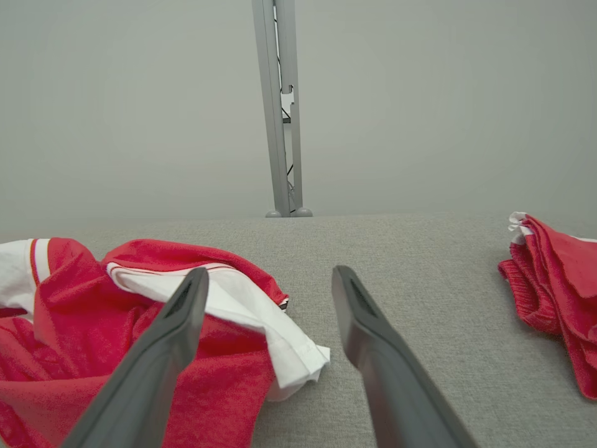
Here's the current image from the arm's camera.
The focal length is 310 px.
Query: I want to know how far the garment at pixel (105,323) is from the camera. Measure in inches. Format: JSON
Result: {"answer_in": 7.0}
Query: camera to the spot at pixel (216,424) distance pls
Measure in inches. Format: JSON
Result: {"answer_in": 4.9}
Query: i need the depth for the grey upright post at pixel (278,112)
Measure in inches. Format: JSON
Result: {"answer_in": 25.2}
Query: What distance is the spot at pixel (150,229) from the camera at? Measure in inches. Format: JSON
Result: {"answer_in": 16.7}
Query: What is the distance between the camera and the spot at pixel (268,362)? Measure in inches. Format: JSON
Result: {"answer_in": 5.2}
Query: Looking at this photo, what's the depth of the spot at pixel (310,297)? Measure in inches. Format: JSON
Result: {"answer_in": 10.5}
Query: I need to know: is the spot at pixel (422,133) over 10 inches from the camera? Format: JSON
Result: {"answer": true}
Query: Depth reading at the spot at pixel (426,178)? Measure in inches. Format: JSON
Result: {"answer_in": 27.4}
